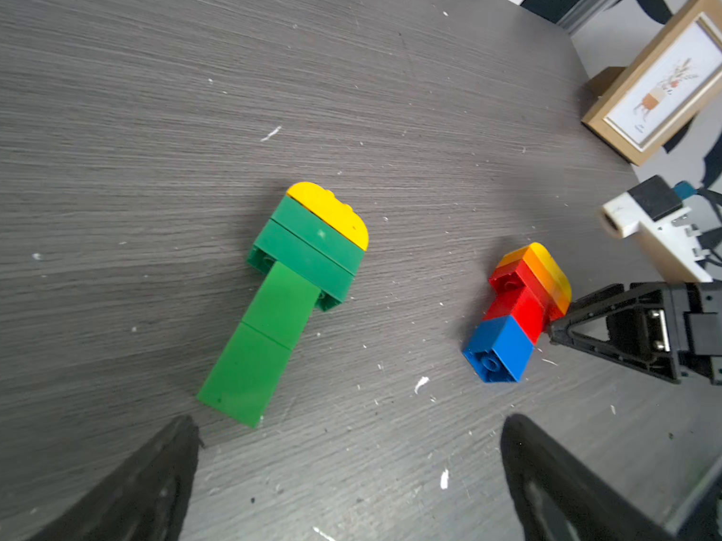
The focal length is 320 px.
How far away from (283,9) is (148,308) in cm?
28.4

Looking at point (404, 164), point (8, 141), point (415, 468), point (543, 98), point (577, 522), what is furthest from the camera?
point (543, 98)

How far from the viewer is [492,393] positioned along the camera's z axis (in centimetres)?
27.6

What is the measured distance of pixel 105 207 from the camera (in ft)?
0.570

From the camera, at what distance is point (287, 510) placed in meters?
0.178

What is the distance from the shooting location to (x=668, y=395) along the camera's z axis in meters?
0.413

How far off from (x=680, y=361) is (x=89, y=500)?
1.105 feet

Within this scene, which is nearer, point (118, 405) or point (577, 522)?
point (577, 522)

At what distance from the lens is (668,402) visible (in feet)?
1.339

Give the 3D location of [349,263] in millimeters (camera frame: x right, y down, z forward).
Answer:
(-7, -5, 205)

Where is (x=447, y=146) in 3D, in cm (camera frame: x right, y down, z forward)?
(9.3, -12.7, 34.8)

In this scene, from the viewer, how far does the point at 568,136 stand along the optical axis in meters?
0.514

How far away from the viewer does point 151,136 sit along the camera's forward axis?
0.646 ft

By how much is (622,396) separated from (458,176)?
0.286 meters

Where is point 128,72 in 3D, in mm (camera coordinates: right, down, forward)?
(-157, -126, 201)

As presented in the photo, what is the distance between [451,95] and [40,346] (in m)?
0.425

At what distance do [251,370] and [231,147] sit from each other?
15.1 cm

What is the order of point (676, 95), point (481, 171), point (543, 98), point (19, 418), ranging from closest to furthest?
point (19, 418) → point (481, 171) → point (543, 98) → point (676, 95)

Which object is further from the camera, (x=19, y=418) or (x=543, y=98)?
(x=543, y=98)

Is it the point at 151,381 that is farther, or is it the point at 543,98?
the point at 543,98

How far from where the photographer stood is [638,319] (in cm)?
26.2

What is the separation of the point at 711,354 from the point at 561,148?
0.345 meters

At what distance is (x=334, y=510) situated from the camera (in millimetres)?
190
